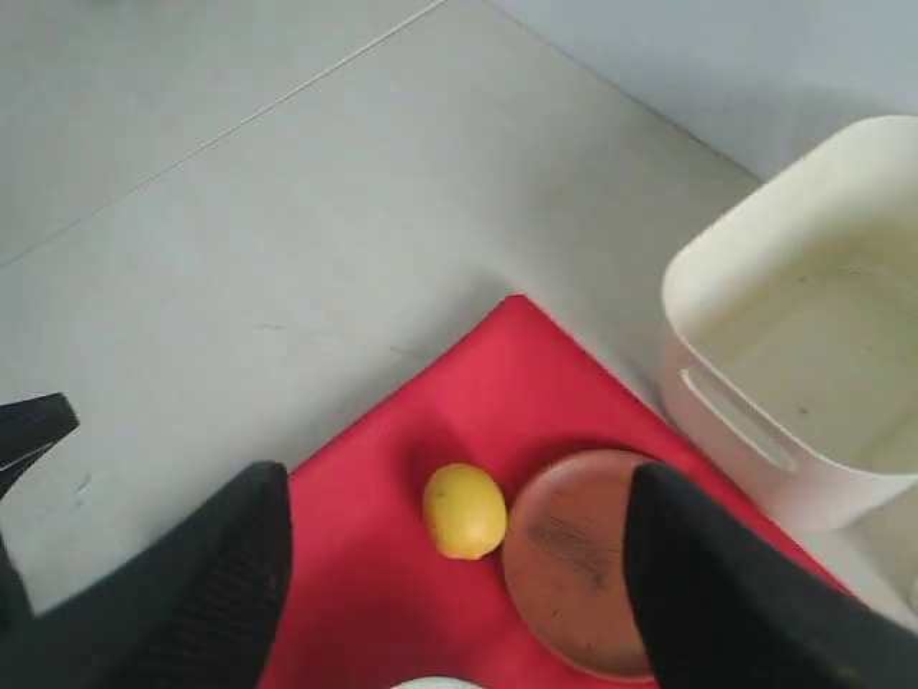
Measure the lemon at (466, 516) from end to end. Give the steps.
Actual span ≈ 6.4 cm
Opposite edges: (454, 464), (476, 559)
Span in the image = √((476 − 454)² + (559 − 464)²) = 98 px
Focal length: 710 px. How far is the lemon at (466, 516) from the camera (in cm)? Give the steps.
Depth = focal length × actual span / span in the image = 710 × 6.4 / 98 = 46.4 cm
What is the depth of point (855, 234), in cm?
56.4
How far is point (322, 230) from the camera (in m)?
0.698
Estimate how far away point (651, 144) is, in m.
0.690
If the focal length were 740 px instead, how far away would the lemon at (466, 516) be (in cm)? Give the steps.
Depth = focal length × actual span / span in the image = 740 × 6.4 / 98 = 48.3 cm
